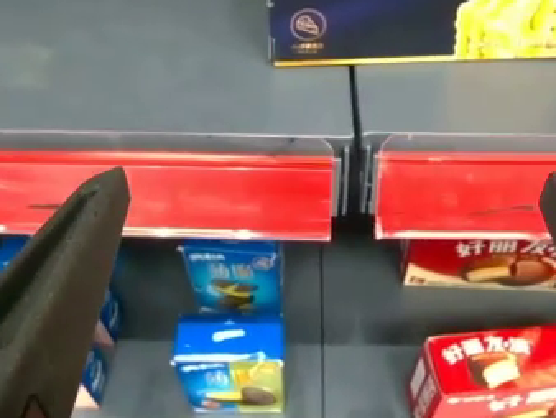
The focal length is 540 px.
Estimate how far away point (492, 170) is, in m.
0.225
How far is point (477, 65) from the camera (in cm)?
26.1
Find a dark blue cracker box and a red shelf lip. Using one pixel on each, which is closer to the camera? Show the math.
Dark blue cracker box: at (227, 361), depth ≈ 45.7 cm
Red shelf lip: at (451, 195), depth ≈ 23.1 cm
Comparison: 23.1 < 45.7
Answer: red shelf lip
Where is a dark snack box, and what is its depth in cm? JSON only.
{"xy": [497, 379], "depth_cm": 46.6}
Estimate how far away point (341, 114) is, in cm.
24.0
